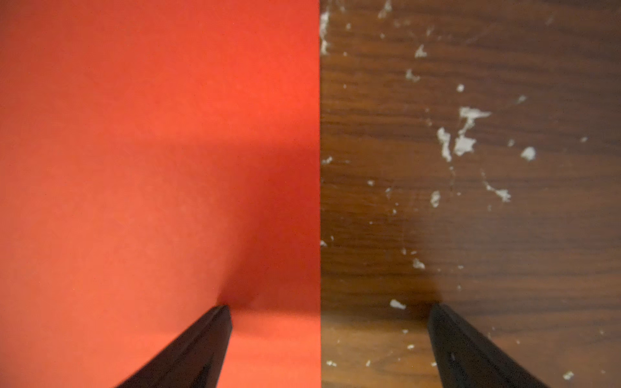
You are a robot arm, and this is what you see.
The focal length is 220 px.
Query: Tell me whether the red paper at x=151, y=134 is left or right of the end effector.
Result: left
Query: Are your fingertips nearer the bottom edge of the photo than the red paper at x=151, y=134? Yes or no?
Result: yes
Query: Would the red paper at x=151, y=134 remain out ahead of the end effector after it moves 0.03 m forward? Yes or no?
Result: no
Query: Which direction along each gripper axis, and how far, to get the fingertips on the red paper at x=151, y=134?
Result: left by 0.062 m, up by 0.071 m, forward by 0.016 m
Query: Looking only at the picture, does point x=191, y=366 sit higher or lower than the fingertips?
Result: lower
